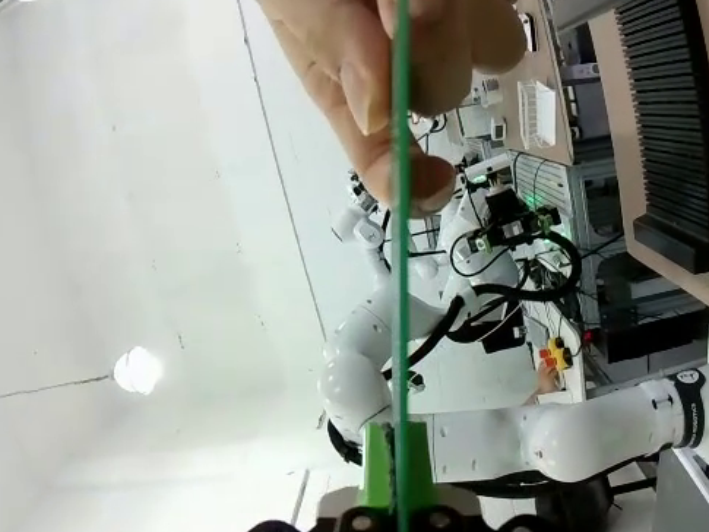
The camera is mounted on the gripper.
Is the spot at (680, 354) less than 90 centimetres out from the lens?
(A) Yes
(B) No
B

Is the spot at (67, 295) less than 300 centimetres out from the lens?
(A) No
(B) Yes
A

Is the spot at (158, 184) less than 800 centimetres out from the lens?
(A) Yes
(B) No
A

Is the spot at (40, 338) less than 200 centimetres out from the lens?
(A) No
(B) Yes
A

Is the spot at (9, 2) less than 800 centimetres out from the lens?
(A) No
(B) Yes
B

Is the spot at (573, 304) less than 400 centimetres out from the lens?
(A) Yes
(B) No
A

